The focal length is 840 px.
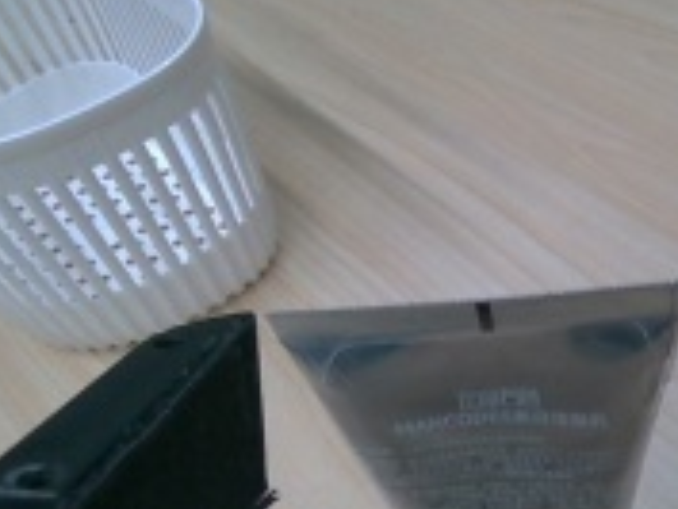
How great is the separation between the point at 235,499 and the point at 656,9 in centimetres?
37.8

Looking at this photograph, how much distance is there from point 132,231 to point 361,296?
82 mm

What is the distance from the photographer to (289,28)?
450 mm

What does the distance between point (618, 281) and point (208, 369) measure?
0.235 meters

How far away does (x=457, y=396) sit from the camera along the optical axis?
12.8 cm

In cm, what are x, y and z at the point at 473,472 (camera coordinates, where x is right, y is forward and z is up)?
(2.3, 13.9, -3.7)

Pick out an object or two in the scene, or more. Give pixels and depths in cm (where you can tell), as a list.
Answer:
- grey squeeze tube (515,464): 13.6 cm
- white slotted basket (13,120)

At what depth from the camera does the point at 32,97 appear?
40.1 centimetres

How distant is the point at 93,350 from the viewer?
328 millimetres

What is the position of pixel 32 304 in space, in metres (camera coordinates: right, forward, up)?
(-0.098, 0.303, -0.017)

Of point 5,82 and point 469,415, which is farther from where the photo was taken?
point 5,82

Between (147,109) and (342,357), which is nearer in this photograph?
(342,357)

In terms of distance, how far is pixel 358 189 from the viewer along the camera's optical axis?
1.166 feet

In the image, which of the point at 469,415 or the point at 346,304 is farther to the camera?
the point at 346,304

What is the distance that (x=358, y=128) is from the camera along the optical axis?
0.383 metres

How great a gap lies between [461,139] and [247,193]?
10.5cm

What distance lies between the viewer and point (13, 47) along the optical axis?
0.391 metres

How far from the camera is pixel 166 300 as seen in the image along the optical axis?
1.011 ft
